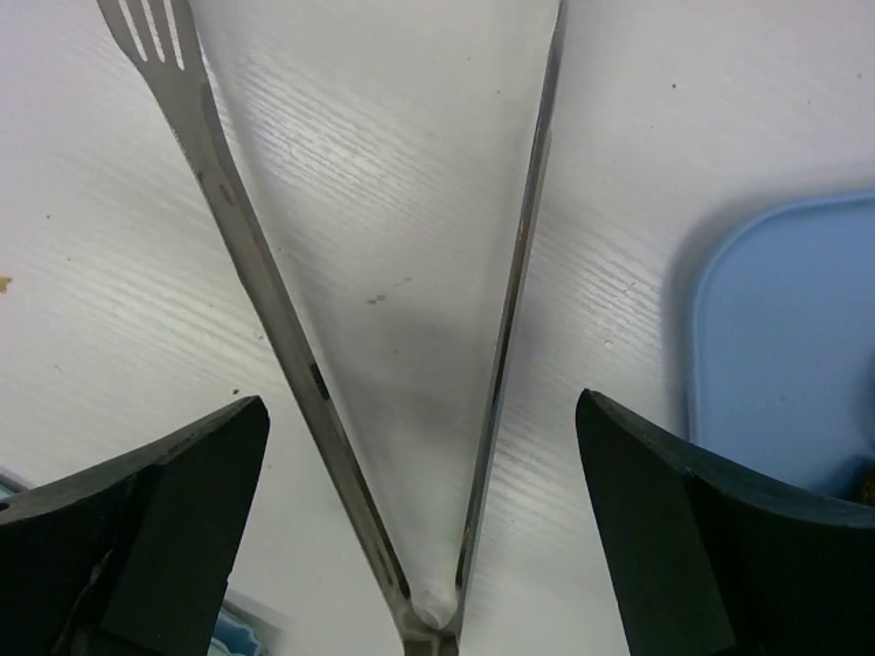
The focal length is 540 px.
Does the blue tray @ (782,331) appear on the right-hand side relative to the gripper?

Yes.

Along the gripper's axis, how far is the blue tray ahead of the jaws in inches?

1.2 inches.

